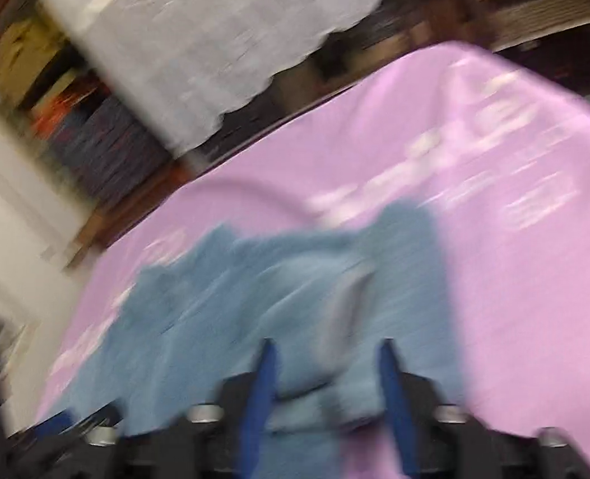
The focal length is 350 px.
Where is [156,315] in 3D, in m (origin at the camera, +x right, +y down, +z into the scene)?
(-0.148, 0.077, 0.337)

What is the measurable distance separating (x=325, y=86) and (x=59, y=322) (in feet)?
4.69

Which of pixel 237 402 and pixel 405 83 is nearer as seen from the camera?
pixel 237 402

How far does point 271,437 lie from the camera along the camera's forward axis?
0.16 m

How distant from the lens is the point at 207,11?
88.9 centimetres

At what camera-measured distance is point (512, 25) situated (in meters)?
0.82

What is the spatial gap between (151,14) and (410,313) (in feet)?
3.86

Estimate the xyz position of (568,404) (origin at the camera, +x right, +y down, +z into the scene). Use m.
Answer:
(0.124, 0.074, 0.106)

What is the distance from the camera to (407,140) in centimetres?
34.1

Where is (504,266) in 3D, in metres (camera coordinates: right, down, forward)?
(0.126, 0.014, 0.179)

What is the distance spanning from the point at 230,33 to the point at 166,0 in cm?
25.7

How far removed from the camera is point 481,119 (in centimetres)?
29.4

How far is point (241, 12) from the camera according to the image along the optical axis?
902 mm

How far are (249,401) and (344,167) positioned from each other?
1.052ft

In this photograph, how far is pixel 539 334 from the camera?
0.14 metres

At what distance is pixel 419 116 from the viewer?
0.36 metres

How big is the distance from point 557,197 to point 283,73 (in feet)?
3.69

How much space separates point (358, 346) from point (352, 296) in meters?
0.03

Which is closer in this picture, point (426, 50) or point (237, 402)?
point (237, 402)

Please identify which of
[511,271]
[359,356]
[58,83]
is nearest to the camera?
[359,356]

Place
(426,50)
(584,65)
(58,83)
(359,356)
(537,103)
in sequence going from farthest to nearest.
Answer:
(58,83), (584,65), (426,50), (537,103), (359,356)

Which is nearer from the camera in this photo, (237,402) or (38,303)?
(237,402)

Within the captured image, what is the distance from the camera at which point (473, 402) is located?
13.8cm
